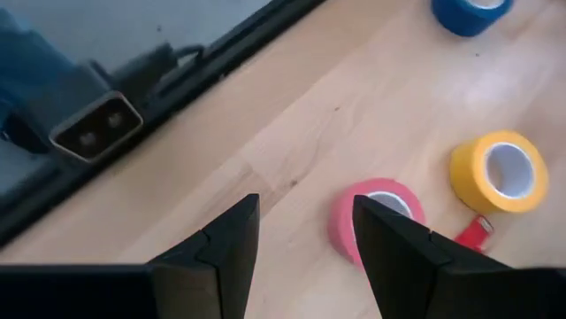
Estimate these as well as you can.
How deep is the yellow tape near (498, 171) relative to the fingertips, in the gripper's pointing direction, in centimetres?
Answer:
I'd say 11.7 centimetres.
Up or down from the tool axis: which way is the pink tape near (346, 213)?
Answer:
Move the gripper down.
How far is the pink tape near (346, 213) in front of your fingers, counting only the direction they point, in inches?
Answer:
The pink tape near (346, 213) is 2.6 inches ahead.
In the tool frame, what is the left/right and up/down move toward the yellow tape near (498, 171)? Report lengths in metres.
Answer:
Go 0.164 metres right and 0.034 metres down.
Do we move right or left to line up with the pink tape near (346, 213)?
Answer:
For the pink tape near (346, 213), it's right.
